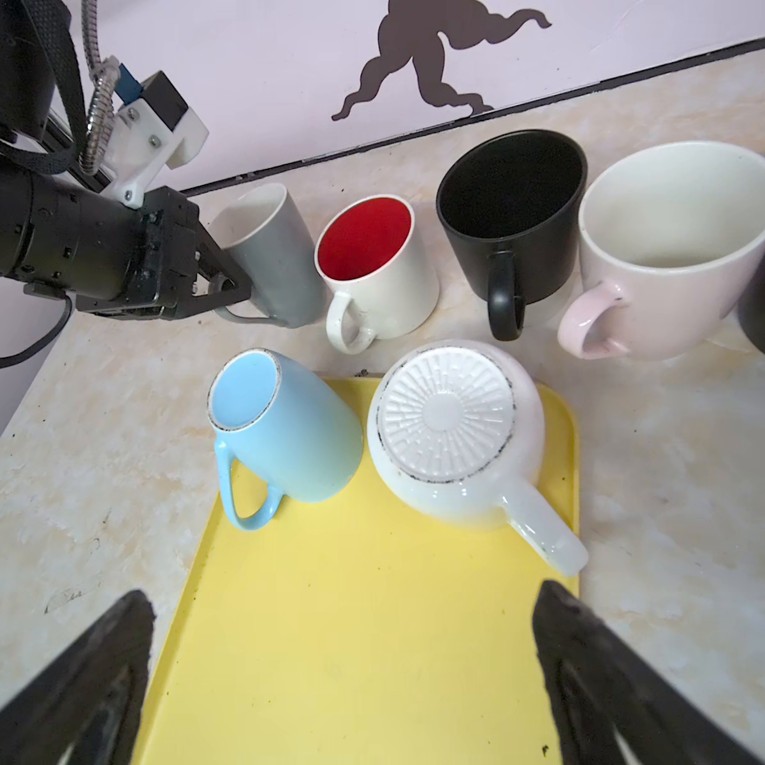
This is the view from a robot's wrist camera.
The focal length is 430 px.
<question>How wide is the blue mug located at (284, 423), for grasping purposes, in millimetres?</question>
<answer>90 millimetres</answer>
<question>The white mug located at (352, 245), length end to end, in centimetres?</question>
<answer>10.9 centimetres</answer>
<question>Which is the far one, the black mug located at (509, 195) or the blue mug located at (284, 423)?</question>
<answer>The black mug</answer>
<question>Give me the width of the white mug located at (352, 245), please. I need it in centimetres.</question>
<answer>7.6 centimetres</answer>
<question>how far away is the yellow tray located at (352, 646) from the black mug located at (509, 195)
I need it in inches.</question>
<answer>12.1 inches</answer>
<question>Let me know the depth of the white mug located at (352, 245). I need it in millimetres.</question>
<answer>369 millimetres</answer>
